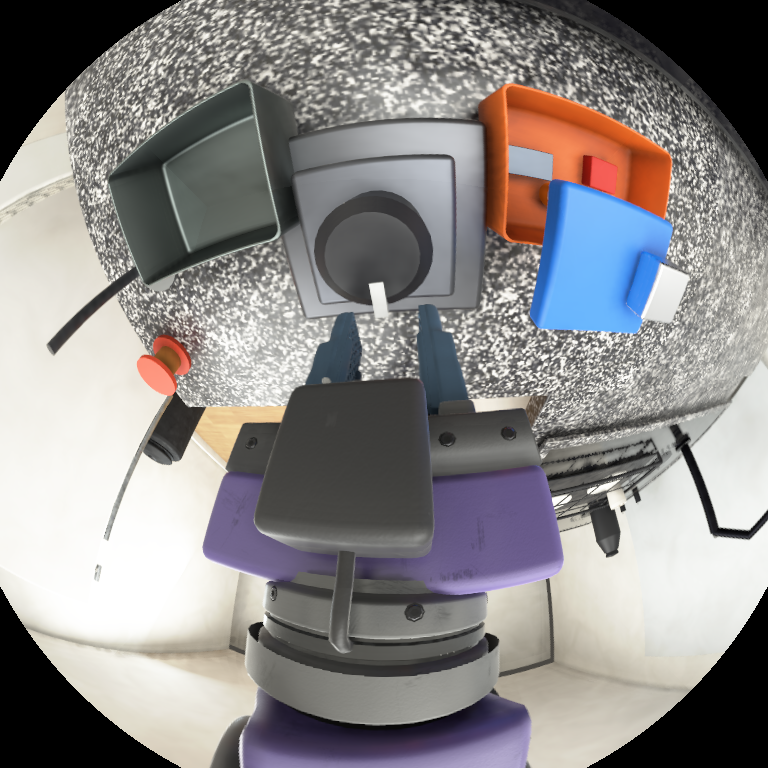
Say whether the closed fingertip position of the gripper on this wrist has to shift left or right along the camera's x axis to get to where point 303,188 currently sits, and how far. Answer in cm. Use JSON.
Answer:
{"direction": "left", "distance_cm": 6.1}

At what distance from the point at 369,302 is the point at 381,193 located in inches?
2.73

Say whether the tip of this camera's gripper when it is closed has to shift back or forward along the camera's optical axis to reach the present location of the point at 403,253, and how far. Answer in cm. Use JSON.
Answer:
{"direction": "back", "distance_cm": 2.8}

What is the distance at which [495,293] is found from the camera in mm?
283

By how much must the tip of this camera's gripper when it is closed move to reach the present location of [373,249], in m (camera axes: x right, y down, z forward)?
(-0.008, -0.037, -0.029)

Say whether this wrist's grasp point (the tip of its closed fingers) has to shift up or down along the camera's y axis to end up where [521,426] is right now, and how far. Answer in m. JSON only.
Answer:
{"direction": "down", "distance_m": 0.046}

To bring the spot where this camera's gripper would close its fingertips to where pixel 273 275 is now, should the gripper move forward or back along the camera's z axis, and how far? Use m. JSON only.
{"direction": "forward", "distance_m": 0.121}

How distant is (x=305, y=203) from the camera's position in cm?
15.5

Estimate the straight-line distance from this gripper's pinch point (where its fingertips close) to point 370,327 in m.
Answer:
0.18

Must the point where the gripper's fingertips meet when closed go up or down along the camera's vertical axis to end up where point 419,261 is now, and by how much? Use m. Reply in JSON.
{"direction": "up", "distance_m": 0.032}

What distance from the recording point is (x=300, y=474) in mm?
43

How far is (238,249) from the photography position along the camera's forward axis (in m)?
0.17

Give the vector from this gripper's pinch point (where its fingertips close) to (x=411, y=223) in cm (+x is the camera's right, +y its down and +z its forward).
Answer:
(1.1, -4.9, -3.8)

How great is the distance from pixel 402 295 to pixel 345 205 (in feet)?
0.20

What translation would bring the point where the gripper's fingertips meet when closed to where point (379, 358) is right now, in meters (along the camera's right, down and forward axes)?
(-0.009, -0.002, 0.211)

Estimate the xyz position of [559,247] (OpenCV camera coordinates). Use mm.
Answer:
(99, -77, 111)

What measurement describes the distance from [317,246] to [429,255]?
0.06m

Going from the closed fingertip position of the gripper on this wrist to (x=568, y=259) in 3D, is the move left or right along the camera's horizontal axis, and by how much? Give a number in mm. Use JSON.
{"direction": "right", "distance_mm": 105}

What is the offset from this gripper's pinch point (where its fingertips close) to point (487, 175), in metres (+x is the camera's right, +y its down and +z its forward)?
(0.088, -0.148, 0.010)

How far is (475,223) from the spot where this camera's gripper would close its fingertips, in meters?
0.14
